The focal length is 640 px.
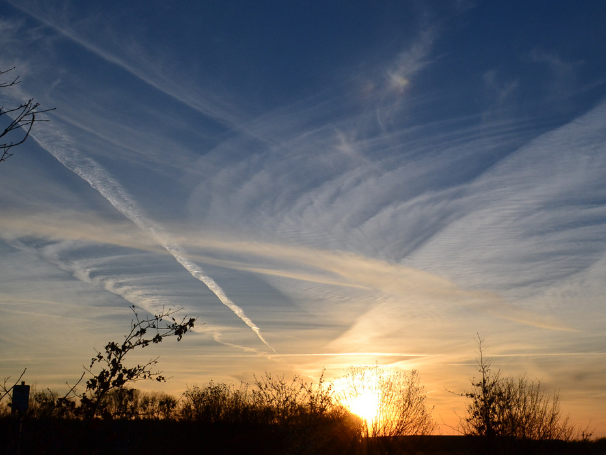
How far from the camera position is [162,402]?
11.4 meters

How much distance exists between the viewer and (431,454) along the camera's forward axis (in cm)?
3487

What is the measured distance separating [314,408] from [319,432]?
950 mm

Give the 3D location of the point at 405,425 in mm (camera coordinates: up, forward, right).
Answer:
(-8879, 27951, 4586)

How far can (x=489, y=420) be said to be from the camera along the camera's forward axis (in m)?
18.2

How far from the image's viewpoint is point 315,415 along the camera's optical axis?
993 inches

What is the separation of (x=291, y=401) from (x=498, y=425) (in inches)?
370

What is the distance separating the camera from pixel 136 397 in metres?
9.75

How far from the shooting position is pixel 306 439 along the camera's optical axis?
80.1ft

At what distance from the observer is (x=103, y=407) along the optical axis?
9.29 m

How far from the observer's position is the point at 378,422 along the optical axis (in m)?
28.0

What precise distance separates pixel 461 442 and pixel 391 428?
8.32m

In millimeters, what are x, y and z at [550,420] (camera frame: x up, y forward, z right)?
(-5689, 17952, 7329)

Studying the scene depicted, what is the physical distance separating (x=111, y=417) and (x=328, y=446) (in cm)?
2086

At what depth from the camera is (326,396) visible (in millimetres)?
25956

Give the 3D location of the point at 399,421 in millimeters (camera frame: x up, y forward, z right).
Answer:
(-8661, 27945, 4319)
